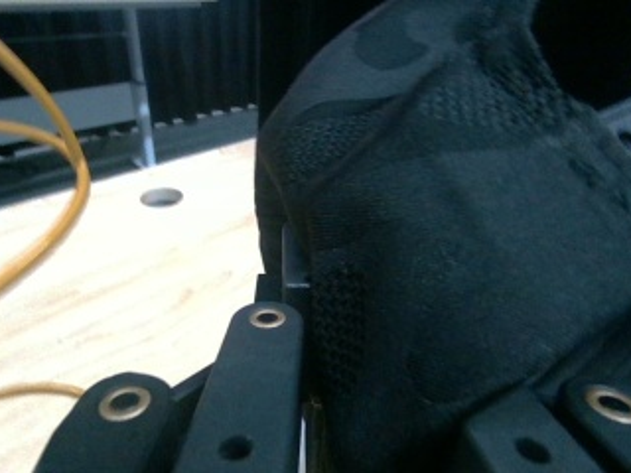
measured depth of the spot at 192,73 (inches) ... 91
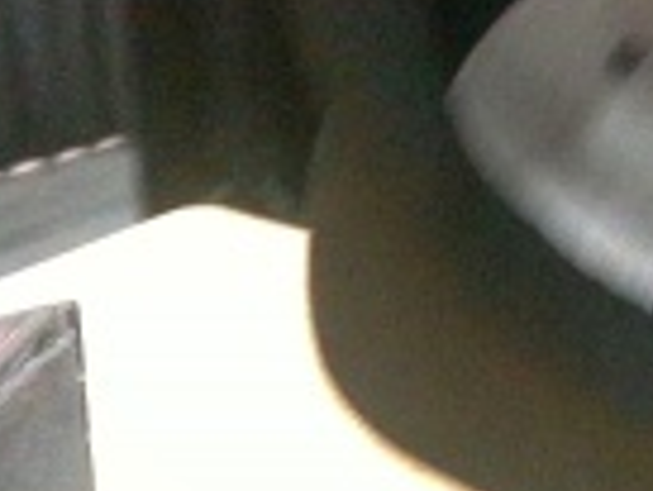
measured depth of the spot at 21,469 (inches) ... 3
